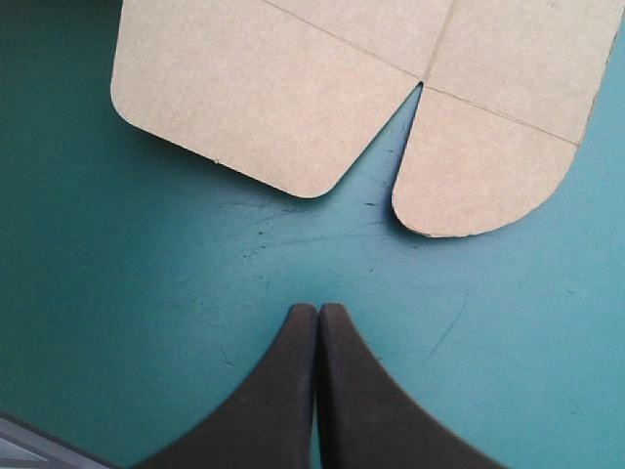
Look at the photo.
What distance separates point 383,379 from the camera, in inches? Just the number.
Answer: 3
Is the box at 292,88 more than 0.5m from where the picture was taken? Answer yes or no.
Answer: No
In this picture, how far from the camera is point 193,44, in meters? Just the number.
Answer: 0.27
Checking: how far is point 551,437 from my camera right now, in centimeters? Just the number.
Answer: 27
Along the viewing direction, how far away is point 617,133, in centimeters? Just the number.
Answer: 30
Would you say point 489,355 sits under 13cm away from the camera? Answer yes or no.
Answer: No
